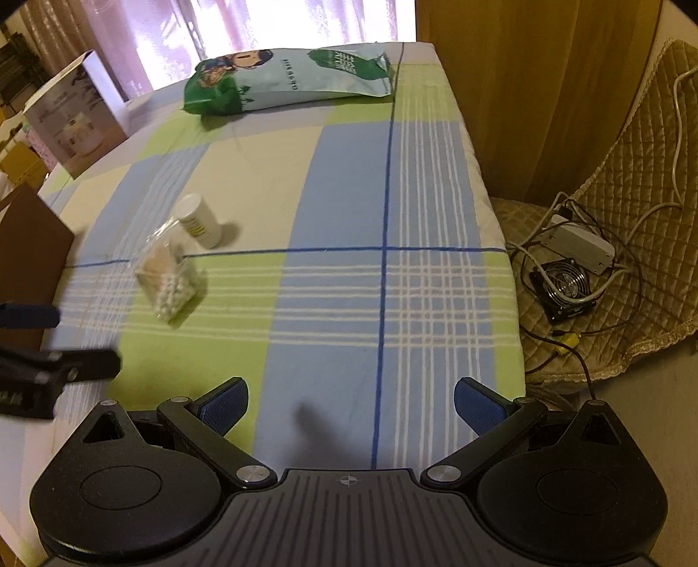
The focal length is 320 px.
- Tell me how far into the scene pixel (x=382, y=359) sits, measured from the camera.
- roughly 20.9cm
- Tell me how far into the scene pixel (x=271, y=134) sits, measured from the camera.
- roughly 34.2cm
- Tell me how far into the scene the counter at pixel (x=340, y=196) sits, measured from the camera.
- roughly 27.8cm
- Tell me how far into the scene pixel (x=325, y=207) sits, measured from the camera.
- roughly 27.5cm
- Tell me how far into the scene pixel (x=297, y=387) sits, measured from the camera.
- roughly 20.7cm
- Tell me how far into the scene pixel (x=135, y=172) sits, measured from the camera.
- roughly 36.4cm
